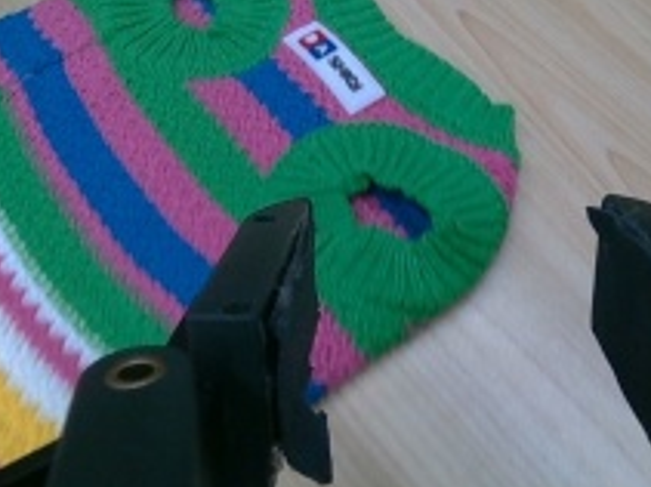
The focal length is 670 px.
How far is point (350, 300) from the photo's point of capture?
7.10 inches

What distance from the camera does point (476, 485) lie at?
16.8cm

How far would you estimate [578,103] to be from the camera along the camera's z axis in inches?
8.67

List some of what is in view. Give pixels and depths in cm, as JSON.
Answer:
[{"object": "striped knitted sweater", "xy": [57, 186], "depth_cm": 19.8}]

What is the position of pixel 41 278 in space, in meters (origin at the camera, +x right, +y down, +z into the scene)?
(-0.073, 0.009, 0.185)

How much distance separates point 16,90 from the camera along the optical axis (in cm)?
21.3

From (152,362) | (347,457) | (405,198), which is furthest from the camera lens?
(405,198)

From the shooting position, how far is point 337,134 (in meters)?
0.203

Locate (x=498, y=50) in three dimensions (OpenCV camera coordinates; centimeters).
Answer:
(6.2, -6.9, 23.0)

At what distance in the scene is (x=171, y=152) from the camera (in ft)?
0.665

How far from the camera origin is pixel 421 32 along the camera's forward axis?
233 mm

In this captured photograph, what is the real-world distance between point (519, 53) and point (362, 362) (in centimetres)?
12.5

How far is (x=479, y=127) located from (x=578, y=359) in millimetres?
75

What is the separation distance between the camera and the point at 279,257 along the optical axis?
0.084 meters

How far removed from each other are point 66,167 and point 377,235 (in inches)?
3.62

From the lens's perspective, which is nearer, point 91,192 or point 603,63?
point 91,192

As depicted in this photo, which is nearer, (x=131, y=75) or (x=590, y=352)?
(x=590, y=352)

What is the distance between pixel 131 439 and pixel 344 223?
0.132m
